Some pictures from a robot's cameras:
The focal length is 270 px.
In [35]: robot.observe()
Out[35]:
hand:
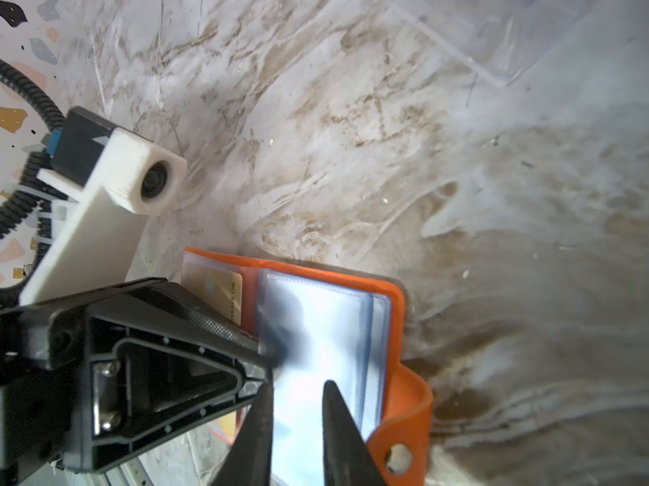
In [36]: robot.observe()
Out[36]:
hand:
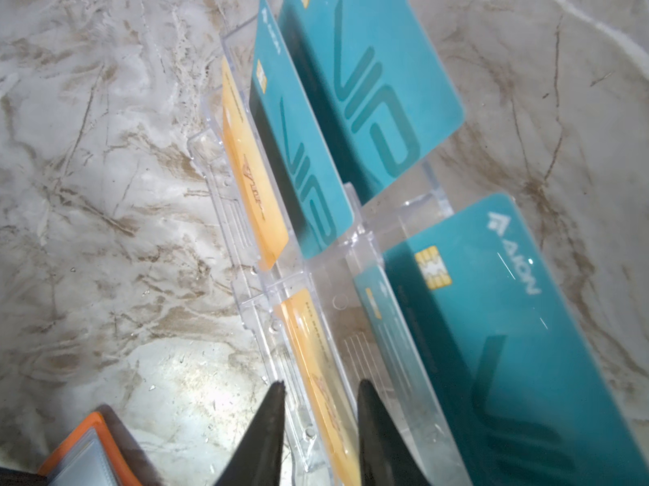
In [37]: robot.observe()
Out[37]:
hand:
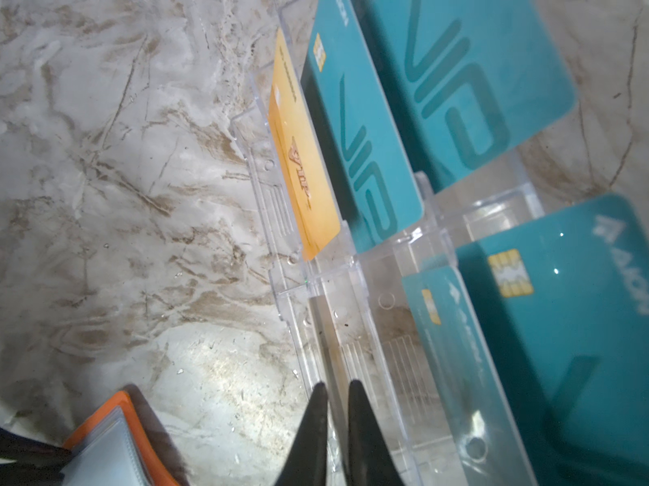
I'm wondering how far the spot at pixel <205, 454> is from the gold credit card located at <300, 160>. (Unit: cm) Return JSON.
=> {"answer_cm": 17.8}
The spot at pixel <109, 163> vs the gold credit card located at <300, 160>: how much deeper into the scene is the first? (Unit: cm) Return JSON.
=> {"answer_cm": 9.2}
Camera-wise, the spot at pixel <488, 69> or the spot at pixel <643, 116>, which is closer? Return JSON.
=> {"answer": "spot at pixel <488, 69>"}
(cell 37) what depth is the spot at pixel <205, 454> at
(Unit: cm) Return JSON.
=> {"answer_cm": 17.6}
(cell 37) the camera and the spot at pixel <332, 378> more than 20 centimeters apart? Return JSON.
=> {"answer": false}
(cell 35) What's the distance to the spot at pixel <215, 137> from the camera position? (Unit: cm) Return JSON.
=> {"answer_cm": 18.1}
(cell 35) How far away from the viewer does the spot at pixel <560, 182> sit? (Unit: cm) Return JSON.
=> {"answer_cm": 9.3}
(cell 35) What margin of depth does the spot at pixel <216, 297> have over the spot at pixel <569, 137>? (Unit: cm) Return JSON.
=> {"answer_cm": 6.3}
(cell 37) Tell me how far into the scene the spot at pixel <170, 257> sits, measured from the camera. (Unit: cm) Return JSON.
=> {"answer_cm": 19.7}
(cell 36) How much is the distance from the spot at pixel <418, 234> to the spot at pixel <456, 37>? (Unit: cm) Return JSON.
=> {"answer_cm": 17.1}
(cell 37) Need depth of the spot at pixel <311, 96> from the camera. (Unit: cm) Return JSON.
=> {"answer_cm": 12.5}
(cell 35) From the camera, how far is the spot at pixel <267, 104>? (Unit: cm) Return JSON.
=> {"answer_cm": 15.8}
